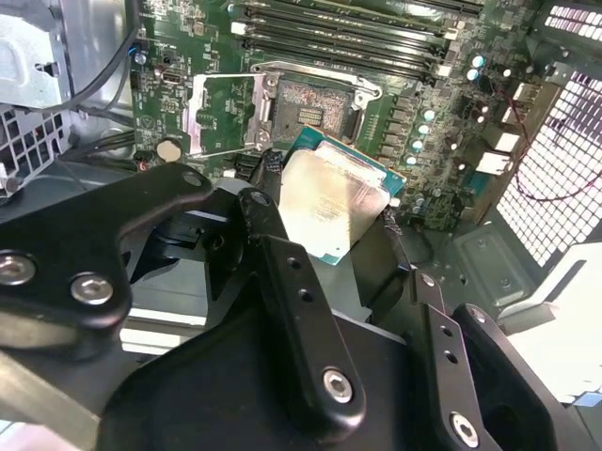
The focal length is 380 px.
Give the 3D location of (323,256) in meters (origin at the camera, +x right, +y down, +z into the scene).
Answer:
(0.010, 0.014, 0.161)

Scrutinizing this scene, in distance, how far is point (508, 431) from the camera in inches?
3.41

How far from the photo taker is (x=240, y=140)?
1.037 feet

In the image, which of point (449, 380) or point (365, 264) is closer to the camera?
point (449, 380)

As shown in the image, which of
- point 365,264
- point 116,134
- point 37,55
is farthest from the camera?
point 116,134

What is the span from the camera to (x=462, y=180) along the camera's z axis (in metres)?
0.335

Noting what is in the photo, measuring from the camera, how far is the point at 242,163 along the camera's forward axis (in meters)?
0.326

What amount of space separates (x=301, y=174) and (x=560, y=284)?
0.191 metres

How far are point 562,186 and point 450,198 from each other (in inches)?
4.37

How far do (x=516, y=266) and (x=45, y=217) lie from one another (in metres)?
0.283

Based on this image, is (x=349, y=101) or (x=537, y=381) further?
(x=349, y=101)

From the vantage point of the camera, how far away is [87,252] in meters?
0.066

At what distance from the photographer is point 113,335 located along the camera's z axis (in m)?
0.061

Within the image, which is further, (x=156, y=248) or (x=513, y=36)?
(x=513, y=36)

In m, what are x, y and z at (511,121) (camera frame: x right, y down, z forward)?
(0.164, -0.079, 0.287)

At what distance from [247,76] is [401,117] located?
0.123m

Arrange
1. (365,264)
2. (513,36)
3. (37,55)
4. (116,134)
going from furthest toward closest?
(116,134) → (513,36) → (37,55) → (365,264)

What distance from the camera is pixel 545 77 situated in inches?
10.25

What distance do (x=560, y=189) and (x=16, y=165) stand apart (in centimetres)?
37.6

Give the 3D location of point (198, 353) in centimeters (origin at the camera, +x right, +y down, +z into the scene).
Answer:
(-1.7, 2.2, 6.4)

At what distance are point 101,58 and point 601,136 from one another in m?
0.352

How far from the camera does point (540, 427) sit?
0.081 metres

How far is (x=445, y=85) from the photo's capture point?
287 mm
